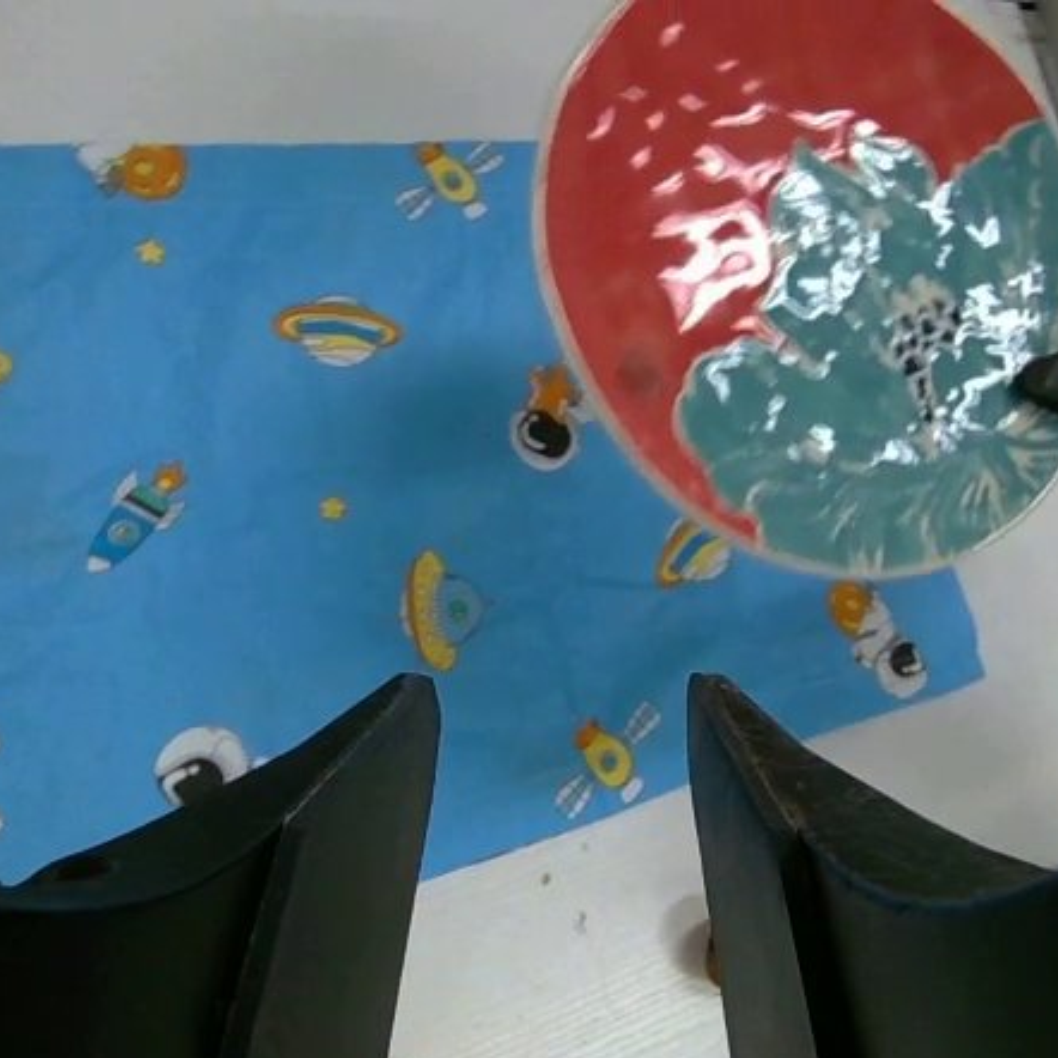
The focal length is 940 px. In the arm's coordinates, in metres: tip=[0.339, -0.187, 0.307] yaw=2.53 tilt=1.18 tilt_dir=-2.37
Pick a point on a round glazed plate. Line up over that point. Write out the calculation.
Round glazed plate: at (812, 233)
Spot straight below the gripper: (309, 781)
Gap right in the picture ≈ 0.129 m
Gap up in the picture ≈ 0.177 m
Picture right, in the arm's axes = (cos(yaw), sin(yaw)) = (cos(2.53), sin(2.53)) = (-0.819, 0.574)
Picture up, in the arm's axes = (-sin(yaw), cos(yaw)) = (-0.574, -0.819)
Move = gap right × picture right + gap up × picture up = 0.129 × (-0.819, 0.574) + 0.177 × (-0.574, -0.819) = (-0.207, -0.071) m
Target = tip + move = (0.339, -0.187) + (-0.207, -0.071) = (0.132, -0.258) m
Length of the move = √((-0.207)² + (-0.071)²) = 0.219 m
Lined up before moving (within 0.02 m)? 0.219 ≥ 0.02, so no
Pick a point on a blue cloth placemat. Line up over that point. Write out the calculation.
Blue cloth placemat: at (195, 453)
Spot straight below the gripper: (309, 781)
Gap right in the picture ≈ -0.059 m
Gap up in the picture ≈ 0.140 m
Picture right, in the arm's axes = (cos(yaw), sin(yaw)) = (cos(2.53), sin(2.53)) = (-0.819, 0.574)
Picture up, in the arm's axes = (-sin(yaw), cos(yaw)) = (-0.574, -0.819)
Move = gap right × picture right + gap up × picture up = -0.059 × (-0.819, 0.574) + 0.140 × (-0.574, -0.819) = (-0.032, -0.149) m
Target = tip + move = (0.339, -0.187) + (-0.032, -0.149) = (0.307, -0.336) m
Length of the move = √((-0.032)² + (-0.149)²) = 0.152 m
Lined up before moving (within 0.02 m)? 0.152 ≥ 0.02, so no
